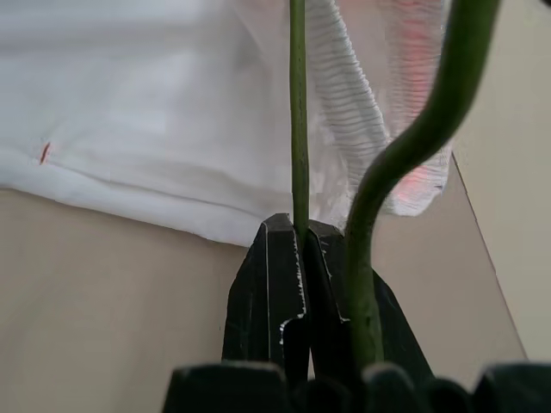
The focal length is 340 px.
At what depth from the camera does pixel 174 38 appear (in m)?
0.210

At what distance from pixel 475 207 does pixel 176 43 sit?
10.57 inches

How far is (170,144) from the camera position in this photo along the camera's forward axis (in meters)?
0.195

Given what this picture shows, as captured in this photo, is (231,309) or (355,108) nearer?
(231,309)

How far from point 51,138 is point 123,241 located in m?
0.067

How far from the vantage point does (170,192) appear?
0.190 m

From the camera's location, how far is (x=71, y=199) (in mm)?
176

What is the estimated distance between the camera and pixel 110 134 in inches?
7.38

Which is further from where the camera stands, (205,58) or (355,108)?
(205,58)

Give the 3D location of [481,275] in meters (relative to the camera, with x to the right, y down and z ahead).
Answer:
(0.171, 0.056, 0.273)

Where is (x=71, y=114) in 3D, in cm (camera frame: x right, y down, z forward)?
(-11.0, -5.1, 18.5)

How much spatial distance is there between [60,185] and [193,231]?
0.237 ft

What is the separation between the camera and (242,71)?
0.647ft

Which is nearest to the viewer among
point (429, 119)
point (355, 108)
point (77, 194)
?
point (429, 119)

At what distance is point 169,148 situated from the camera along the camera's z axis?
194 millimetres

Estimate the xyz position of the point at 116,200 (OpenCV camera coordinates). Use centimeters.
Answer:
(-8.3, -0.3, 18.1)

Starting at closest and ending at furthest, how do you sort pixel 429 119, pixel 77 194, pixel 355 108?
1. pixel 429 119
2. pixel 355 108
3. pixel 77 194

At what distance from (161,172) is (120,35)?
8.9 cm

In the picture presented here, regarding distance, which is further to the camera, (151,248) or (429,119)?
(151,248)

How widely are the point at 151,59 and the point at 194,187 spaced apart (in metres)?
0.084

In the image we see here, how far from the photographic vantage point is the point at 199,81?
202 mm

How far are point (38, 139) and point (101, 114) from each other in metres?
0.034

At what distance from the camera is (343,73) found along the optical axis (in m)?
0.105
